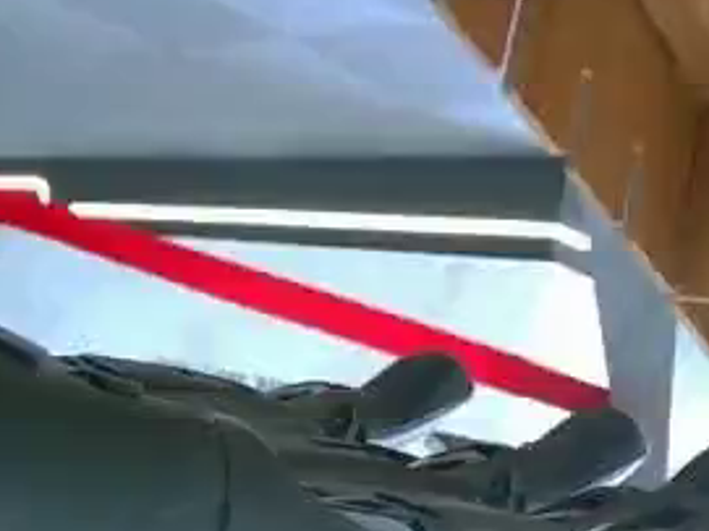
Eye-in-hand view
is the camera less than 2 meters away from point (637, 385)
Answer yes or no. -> yes
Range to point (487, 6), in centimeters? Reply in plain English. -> The camera sees point (487, 6) at a depth of 22.8 centimeters.
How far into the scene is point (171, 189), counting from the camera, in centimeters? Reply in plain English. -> The range from the camera to point (171, 189) is 459.3 centimeters.
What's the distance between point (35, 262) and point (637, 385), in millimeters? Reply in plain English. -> The vector from point (35, 262) to point (637, 385) has a length of 4097 millimeters.
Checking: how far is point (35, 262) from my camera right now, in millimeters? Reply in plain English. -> The camera sees point (35, 262) at a depth of 5052 millimeters.
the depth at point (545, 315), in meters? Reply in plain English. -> In this image, the depth of point (545, 315) is roughly 3.280 meters.
